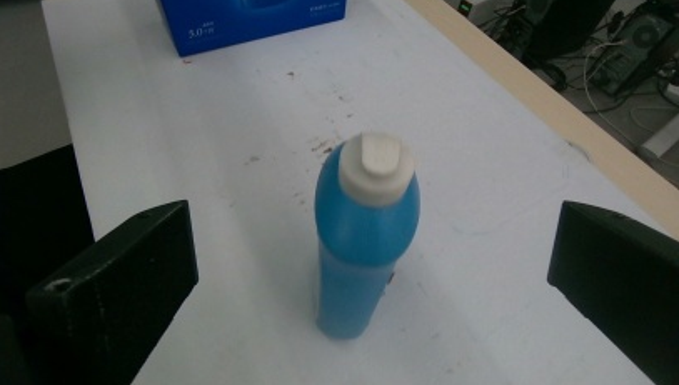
> Looking at this photo, what's the depth of the surface at [39, 95]? [inches] Just the number.
52.6
> Looking at this photo, what's the depth of the surface at [39, 67]? [inches] Just the number.
55.9
> Looking at this photo, what's the depth of the surface at [544, 42]? [inches] Just the number.
59.8
> Looking at this photo, what's the depth of the surface at [219, 62]? [inches] Just the number.
18.5
> Looking at this photo, what's the depth of the surface at [593, 160]? [inches] Just the number.
17.4
> Looking at this photo, what's the depth of the surface at [269, 164]? [inches] Just the number.
15.2
